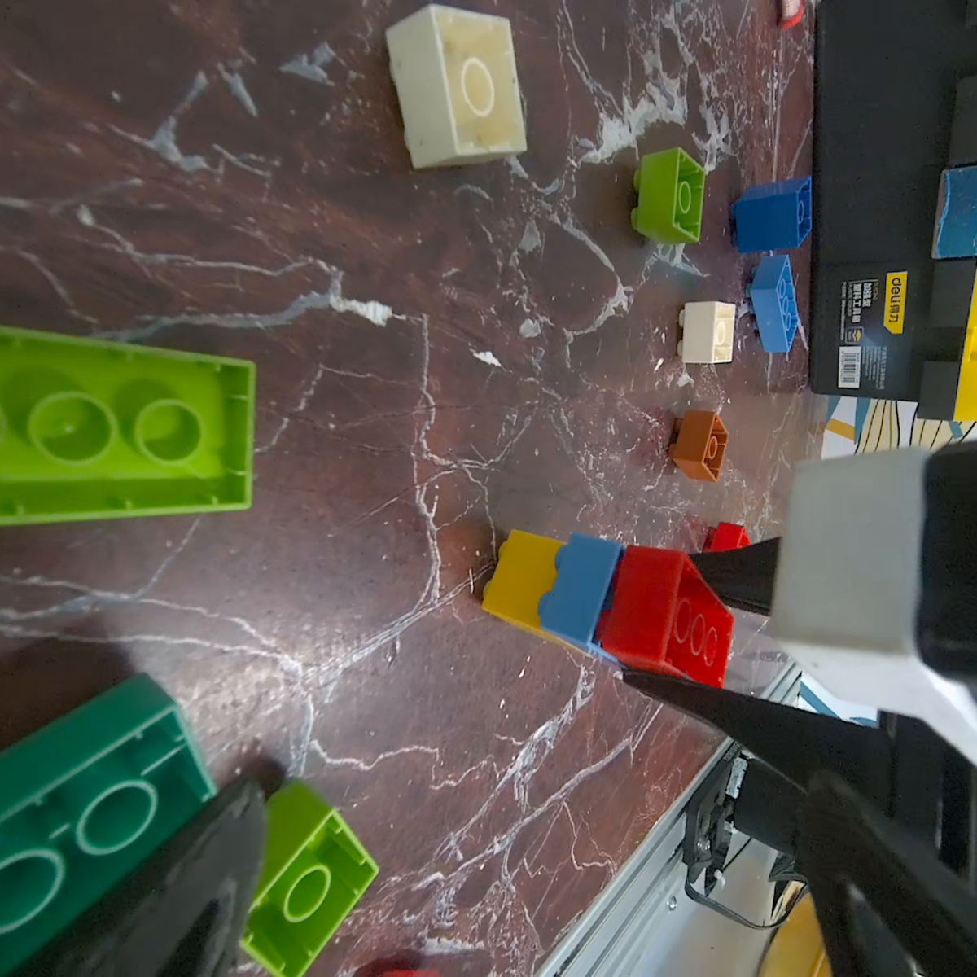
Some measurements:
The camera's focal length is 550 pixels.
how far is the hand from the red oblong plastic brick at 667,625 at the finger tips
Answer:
73 mm.
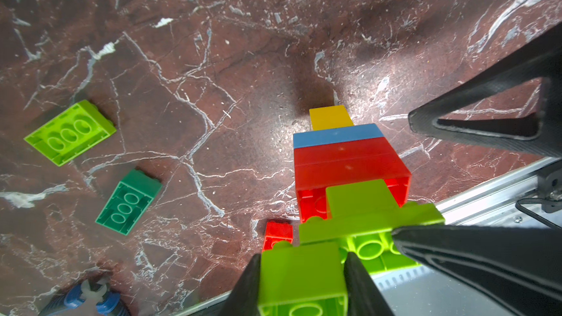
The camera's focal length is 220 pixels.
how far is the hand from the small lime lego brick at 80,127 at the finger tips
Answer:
223 mm.
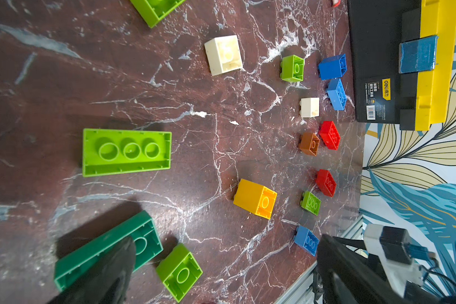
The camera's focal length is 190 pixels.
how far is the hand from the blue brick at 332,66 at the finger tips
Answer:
380 mm.
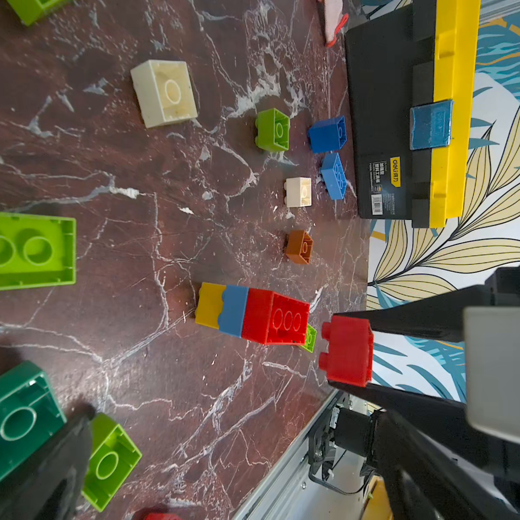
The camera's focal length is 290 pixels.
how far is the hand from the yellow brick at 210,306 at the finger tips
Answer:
136 mm.
